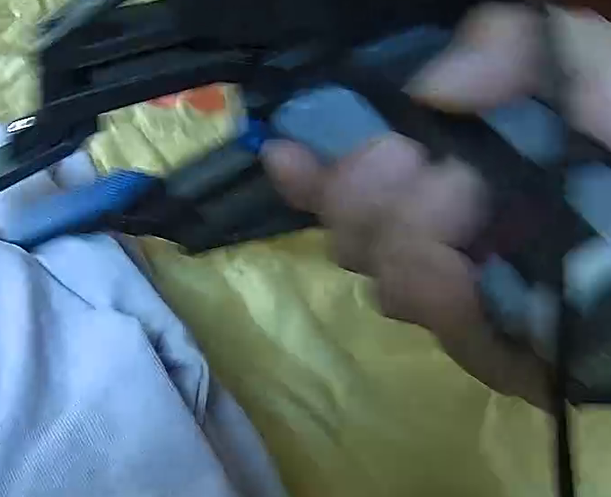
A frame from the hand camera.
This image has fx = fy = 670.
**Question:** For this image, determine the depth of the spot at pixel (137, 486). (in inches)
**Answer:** 6.0 in

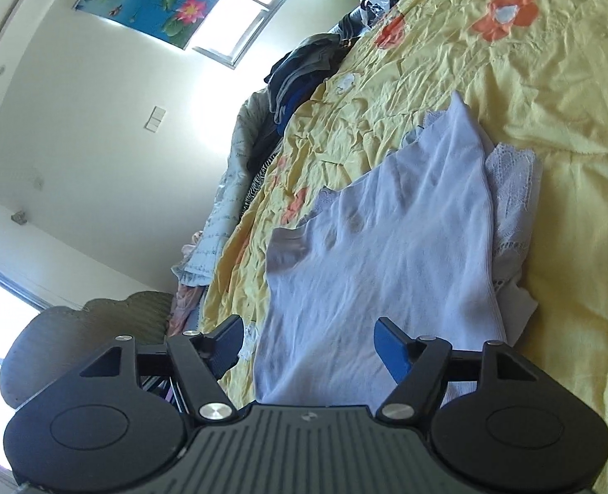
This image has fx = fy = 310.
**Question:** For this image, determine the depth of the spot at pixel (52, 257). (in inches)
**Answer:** 68.3 in

